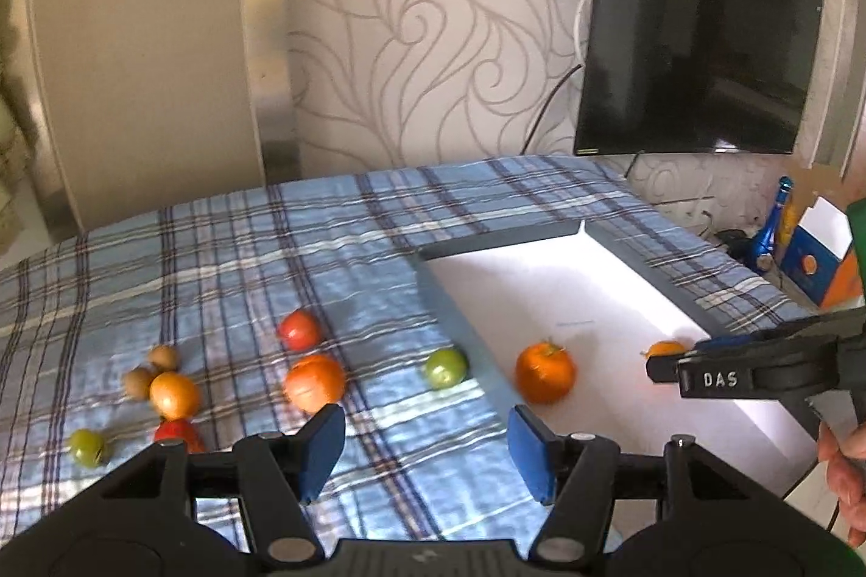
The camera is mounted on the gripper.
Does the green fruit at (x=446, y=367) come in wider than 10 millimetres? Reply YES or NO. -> YES
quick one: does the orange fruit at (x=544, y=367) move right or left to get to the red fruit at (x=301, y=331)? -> left
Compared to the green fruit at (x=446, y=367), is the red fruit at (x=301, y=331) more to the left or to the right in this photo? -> left
